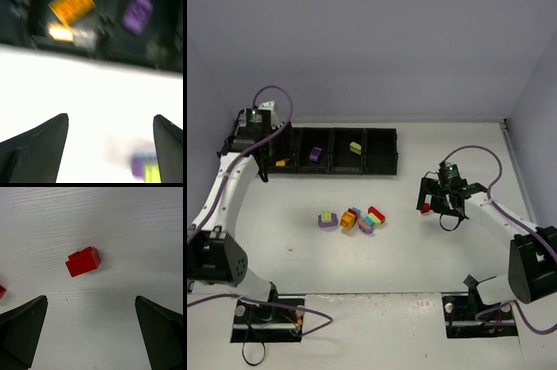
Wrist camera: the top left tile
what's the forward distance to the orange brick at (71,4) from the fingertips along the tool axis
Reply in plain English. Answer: To be level with the orange brick at (71,4), the gripper must still advance 24.3 cm.
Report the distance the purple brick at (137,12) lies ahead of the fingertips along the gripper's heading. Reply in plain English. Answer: The gripper's remaining advance to be level with the purple brick at (137,12) is 24.1 cm.
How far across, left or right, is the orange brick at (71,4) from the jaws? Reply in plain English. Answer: The lateral shift required before the jaws line up with the orange brick at (71,4) is 7.2 cm left.
